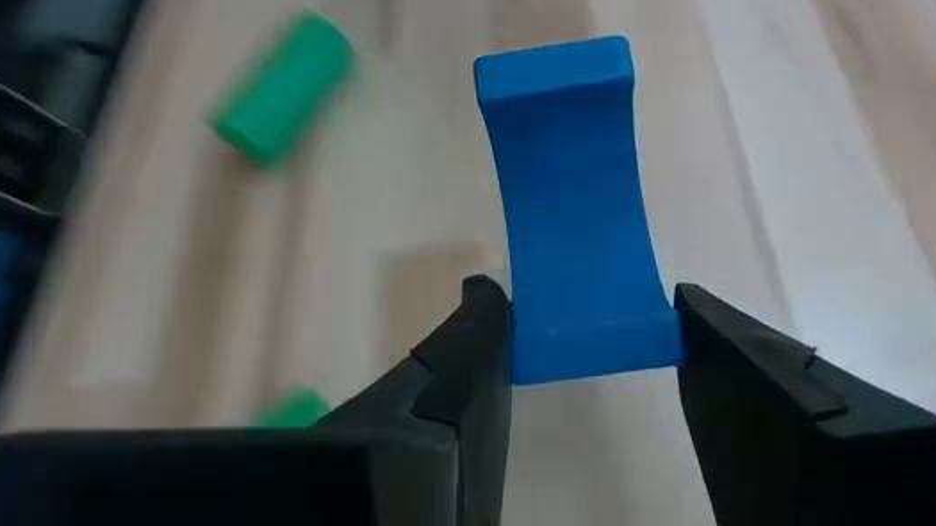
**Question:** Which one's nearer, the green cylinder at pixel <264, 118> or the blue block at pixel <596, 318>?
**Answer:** blue block

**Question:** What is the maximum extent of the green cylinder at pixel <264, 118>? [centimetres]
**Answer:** 6.3

